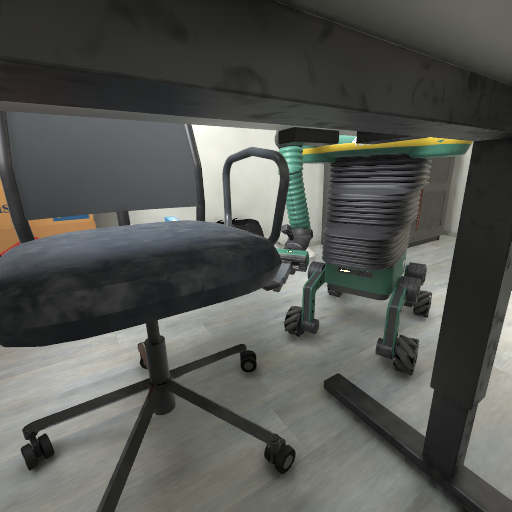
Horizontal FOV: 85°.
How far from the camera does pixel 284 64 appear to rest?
16.0 cm

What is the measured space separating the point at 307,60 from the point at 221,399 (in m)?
0.88

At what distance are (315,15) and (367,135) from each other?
488 millimetres

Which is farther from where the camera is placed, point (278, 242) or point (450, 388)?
point (278, 242)

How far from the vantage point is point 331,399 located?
82.5cm

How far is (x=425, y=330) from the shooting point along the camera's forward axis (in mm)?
1169

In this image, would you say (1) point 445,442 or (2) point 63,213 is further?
(2) point 63,213

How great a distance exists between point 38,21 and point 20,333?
0.34 metres

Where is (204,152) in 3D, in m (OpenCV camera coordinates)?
(-0.348, -0.699, 1.868)

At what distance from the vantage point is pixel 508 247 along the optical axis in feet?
1.39

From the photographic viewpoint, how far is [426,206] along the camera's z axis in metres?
2.40

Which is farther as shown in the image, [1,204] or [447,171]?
[447,171]

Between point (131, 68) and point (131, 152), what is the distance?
29.44 inches

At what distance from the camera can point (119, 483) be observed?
0.51 m

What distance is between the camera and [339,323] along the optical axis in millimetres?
1242

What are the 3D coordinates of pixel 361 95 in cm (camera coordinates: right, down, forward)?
(7.5, -11.4, 19.6)

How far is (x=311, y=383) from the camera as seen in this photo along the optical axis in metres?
0.89

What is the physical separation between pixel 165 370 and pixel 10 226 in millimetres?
970

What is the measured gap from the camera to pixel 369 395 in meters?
0.84

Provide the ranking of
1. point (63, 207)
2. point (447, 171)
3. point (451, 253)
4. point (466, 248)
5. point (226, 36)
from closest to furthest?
point (226, 36) < point (466, 248) < point (63, 207) < point (451, 253) < point (447, 171)

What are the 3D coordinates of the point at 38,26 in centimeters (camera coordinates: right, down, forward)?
(-8.1, -8.6, 10.3)

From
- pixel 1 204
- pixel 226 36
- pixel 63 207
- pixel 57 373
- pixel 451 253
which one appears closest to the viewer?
pixel 226 36

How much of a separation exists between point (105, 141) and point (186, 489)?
866mm
